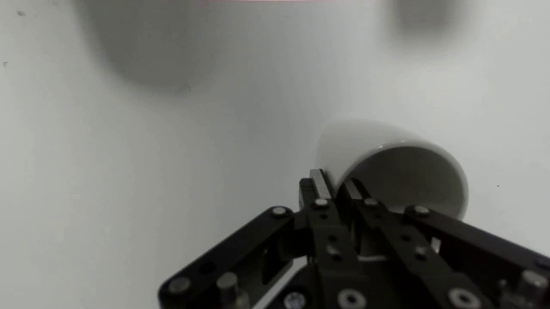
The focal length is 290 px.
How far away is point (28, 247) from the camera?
0.279 meters

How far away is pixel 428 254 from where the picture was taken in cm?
8.7

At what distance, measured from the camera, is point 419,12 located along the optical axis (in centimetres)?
21.0

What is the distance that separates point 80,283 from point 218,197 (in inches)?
6.81

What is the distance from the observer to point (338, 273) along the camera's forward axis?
0.079 metres

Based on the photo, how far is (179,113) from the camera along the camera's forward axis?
0.234 m

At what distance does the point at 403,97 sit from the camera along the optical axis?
230 mm

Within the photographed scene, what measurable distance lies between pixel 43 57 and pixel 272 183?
0.200 meters

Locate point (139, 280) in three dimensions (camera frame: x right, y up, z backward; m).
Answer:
(-0.130, -0.126, -0.292)

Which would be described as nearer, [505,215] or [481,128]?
[481,128]

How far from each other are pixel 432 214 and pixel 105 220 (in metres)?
0.264

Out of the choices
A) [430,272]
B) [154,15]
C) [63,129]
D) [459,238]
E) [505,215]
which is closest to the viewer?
[430,272]

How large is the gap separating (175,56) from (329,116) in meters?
0.127

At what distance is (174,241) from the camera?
0.276m

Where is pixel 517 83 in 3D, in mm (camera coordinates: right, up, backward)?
(190, 54, -227)

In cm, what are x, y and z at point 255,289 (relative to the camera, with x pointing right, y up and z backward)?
(-0.5, -4.7, -10.3)

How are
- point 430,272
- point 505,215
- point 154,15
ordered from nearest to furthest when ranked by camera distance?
point 430,272 → point 154,15 → point 505,215

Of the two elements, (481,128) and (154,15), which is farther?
(481,128)

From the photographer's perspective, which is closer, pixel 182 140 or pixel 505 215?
pixel 182 140

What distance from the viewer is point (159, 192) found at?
259 millimetres

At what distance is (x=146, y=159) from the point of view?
24.8 cm

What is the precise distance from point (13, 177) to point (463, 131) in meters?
0.380

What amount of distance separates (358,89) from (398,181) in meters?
0.076
